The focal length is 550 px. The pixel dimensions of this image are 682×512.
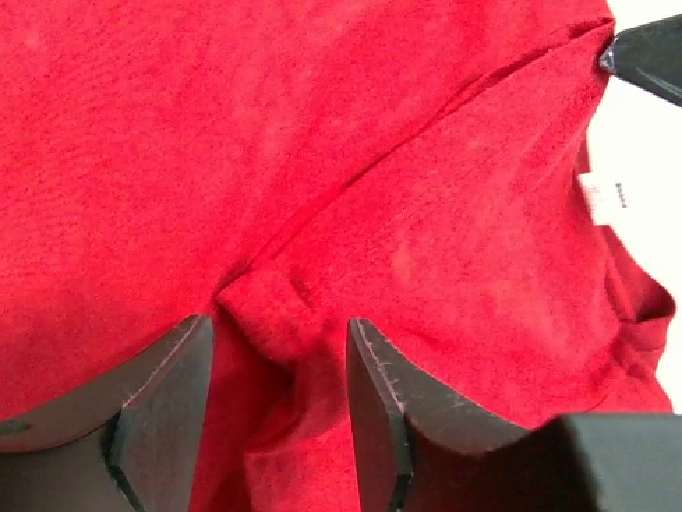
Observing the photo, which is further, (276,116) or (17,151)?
(276,116)

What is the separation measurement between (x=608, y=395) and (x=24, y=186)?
0.859 feet

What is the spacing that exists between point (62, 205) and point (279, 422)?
0.094 meters

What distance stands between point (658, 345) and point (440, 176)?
17.2 cm

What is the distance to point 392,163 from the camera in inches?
7.77

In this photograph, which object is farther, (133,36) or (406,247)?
(406,247)

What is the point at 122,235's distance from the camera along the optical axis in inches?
5.92

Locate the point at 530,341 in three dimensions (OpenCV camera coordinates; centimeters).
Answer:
(8.1, 3.7, 24.1)

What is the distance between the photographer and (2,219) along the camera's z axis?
0.435 ft

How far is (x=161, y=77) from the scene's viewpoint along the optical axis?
0.155 metres

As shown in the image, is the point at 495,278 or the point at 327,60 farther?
the point at 495,278

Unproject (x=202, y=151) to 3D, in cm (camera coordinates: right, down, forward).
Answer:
(-4.2, -3.2, 16.3)

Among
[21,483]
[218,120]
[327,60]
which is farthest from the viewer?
[327,60]

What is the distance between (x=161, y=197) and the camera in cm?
15.6

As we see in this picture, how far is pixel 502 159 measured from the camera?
21.8 centimetres

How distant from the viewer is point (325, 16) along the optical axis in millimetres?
185

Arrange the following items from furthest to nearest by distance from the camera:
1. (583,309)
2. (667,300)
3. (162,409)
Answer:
(667,300), (583,309), (162,409)

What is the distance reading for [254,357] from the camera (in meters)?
0.176

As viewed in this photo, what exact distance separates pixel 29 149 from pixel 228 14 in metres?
0.072

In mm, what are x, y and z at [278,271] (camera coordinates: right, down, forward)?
(-20, 5, 175)

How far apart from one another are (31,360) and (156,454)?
64 mm

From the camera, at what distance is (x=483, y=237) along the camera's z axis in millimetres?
222

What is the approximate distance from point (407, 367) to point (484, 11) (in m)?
0.170
